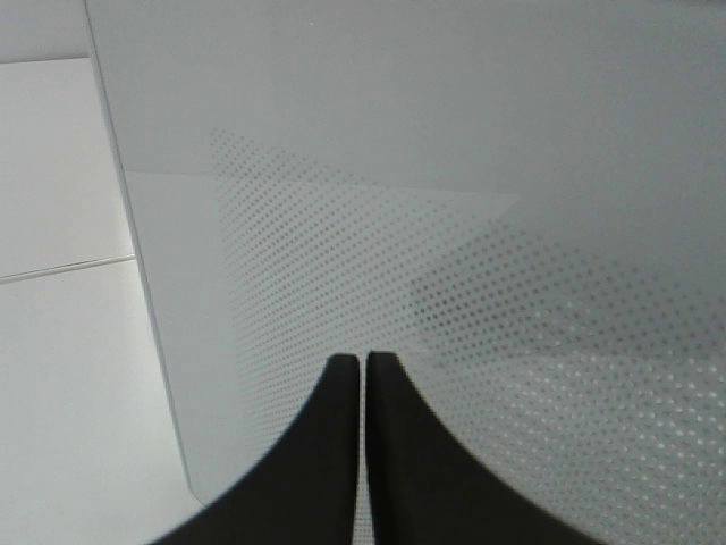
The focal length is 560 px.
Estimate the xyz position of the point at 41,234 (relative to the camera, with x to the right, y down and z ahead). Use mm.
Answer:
(-260, -11, 461)

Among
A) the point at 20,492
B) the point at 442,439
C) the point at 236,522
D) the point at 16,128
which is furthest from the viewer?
the point at 16,128

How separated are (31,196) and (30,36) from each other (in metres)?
0.286

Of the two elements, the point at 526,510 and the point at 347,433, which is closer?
the point at 526,510

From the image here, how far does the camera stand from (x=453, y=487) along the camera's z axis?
7.0cm

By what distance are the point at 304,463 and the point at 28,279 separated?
0.415 m

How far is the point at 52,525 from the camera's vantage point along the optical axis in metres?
0.262

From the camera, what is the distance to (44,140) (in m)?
0.603

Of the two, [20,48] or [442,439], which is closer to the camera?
[442,439]

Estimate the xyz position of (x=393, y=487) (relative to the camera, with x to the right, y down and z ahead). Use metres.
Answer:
(0.004, 0.031, 0.072)

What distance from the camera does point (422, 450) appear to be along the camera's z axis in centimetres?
8.0

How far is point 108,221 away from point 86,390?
178mm

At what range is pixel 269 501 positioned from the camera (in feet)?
0.221

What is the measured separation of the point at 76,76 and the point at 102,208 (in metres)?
0.359

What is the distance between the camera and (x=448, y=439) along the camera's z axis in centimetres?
8.3

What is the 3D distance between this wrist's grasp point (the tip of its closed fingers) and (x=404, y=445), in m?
0.040

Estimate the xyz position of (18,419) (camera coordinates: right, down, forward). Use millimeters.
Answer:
(-189, 95, 313)

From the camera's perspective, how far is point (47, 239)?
454 mm

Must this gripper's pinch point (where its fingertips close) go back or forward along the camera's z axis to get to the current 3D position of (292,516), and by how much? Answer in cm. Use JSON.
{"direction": "back", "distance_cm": 5.7}

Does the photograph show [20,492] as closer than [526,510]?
No

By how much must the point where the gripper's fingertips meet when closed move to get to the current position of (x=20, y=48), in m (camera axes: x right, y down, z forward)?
(-0.411, -0.273, 0.563)

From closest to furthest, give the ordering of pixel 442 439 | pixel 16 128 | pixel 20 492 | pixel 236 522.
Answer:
pixel 236 522 → pixel 442 439 → pixel 20 492 → pixel 16 128

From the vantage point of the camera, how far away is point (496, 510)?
0.065 metres

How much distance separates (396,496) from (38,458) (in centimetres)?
29.2

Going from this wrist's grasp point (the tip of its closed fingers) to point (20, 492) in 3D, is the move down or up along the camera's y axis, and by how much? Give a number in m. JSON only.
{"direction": "down", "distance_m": 0.088}

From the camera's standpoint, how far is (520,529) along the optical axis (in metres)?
0.060

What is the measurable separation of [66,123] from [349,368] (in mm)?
633
